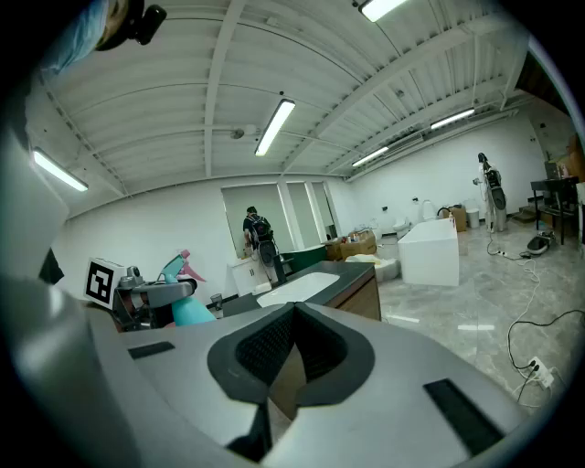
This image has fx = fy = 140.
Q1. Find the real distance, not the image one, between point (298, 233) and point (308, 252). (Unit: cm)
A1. 87.2 cm.

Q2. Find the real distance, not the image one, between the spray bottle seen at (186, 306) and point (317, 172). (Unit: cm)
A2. 473.8 cm.

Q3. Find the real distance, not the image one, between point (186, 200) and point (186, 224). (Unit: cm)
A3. 52.8 cm.

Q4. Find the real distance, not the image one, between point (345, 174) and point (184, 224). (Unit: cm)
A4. 553.7 cm.

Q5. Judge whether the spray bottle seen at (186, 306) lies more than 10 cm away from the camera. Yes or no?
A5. Yes.

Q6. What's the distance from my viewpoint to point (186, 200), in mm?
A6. 2516 mm.

